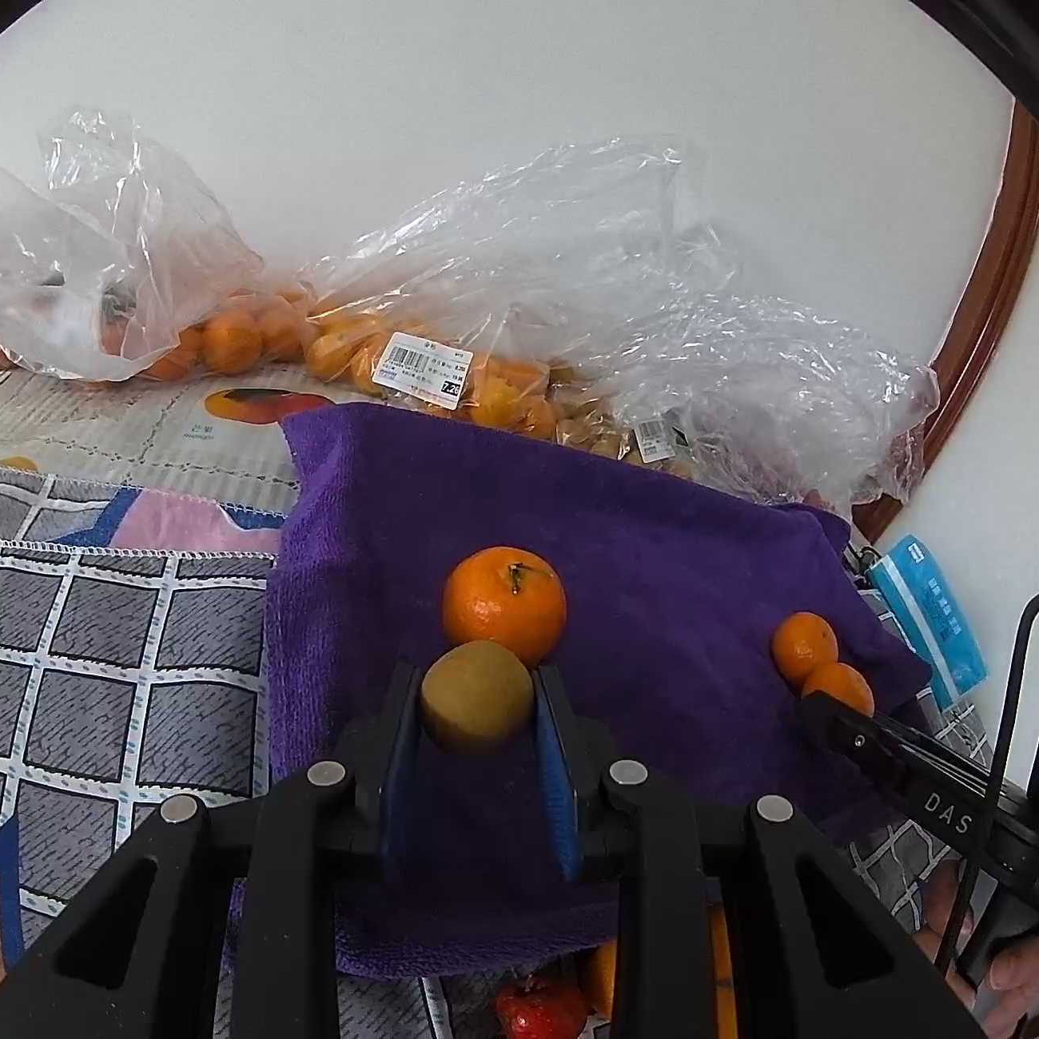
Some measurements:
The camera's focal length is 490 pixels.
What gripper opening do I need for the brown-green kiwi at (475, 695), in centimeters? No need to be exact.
approx. 3 cm
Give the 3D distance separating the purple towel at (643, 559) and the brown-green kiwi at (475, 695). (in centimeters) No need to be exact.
approx. 17 cm
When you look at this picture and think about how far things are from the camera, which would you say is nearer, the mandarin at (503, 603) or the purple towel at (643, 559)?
the mandarin
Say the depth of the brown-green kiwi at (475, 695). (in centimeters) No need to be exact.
approx. 11 cm
